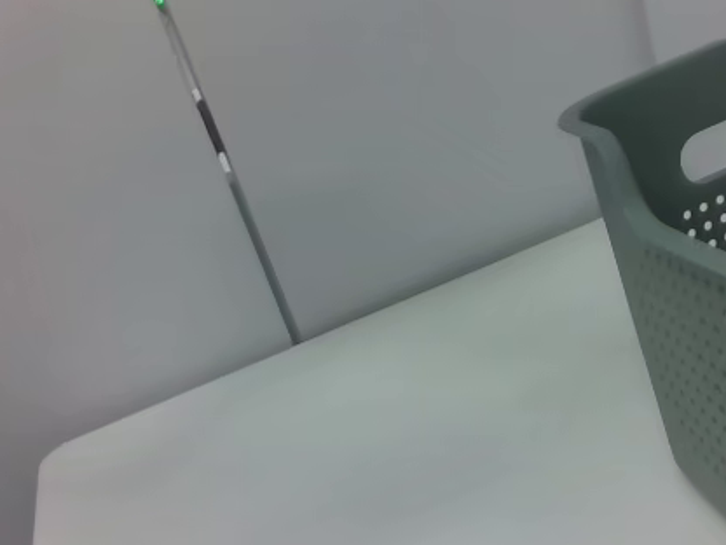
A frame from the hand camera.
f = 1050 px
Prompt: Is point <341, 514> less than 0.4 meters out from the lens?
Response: No.

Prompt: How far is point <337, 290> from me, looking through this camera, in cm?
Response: 88.5 centimeters.

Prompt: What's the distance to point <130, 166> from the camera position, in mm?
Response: 818 millimeters.

